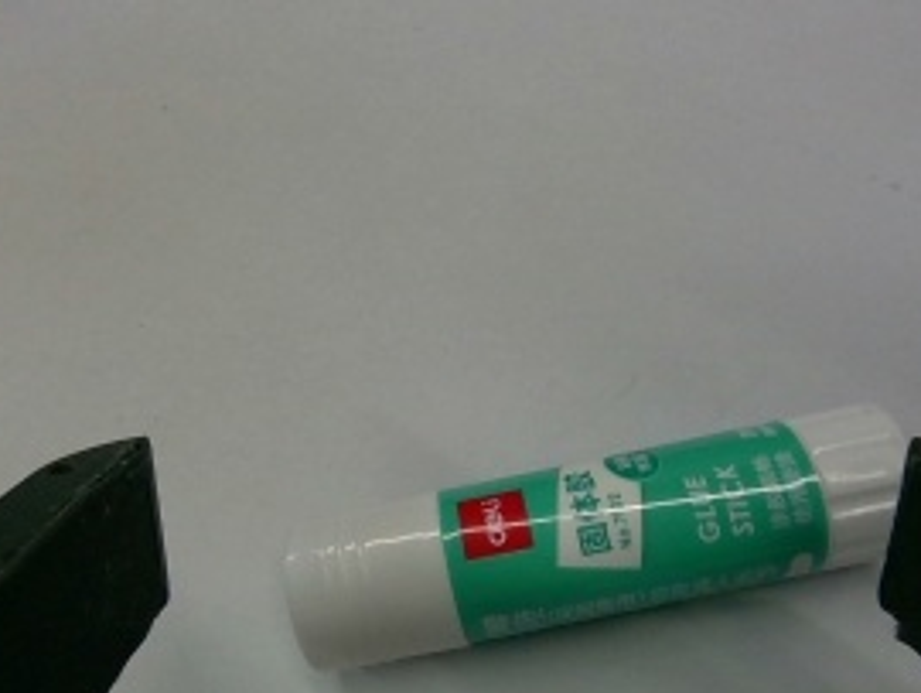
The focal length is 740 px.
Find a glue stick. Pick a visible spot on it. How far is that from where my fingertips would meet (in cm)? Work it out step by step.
Where the fingertips would meet: at (511, 452), depth ≈ 11.2 cm
Glue stick: at (636, 530), depth ≈ 11.2 cm
Forward = object depth - fingertip depth = 11.2 - 11.2 = 0.0 cm
Right of the fingertips ≈ 1.9 cm
Down from the fingertips ≈ 1.2 cm
Straight-line distance = √(forward² + right² + down²) = √(0.0² + 1.9² + 1.2²) = 2.2 cm
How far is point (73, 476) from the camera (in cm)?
7.9
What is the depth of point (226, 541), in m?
0.150
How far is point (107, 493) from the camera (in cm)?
7.9
